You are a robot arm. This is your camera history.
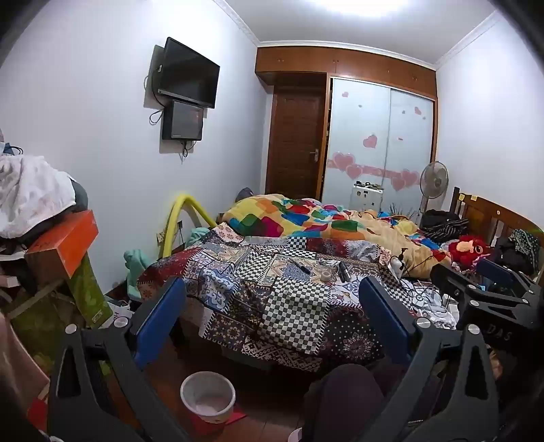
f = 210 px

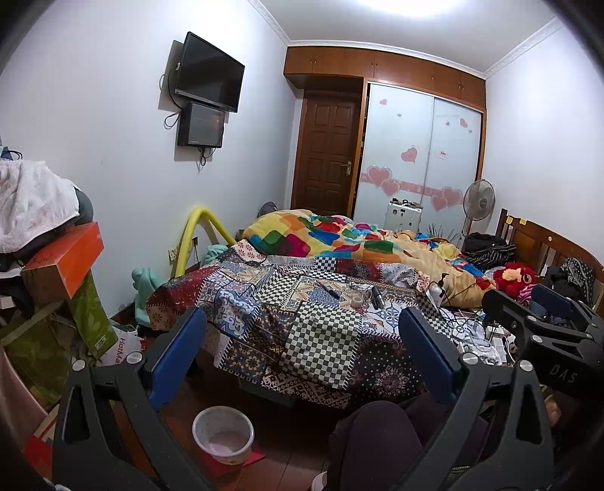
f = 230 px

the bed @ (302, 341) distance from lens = 61 cm.
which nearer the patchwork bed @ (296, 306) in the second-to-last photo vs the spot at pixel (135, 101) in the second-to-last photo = The patchwork bed @ (296, 306) in the second-to-last photo.
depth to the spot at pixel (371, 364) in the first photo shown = 47 cm.
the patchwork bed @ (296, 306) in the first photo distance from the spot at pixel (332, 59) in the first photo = 286 cm.
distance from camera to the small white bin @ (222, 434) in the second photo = 57 cm.
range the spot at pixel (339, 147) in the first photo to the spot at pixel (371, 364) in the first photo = 243 cm.
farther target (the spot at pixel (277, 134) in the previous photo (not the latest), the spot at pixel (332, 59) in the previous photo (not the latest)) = The spot at pixel (277, 134) in the previous photo (not the latest).
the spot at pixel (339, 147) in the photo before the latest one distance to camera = 242 cm.
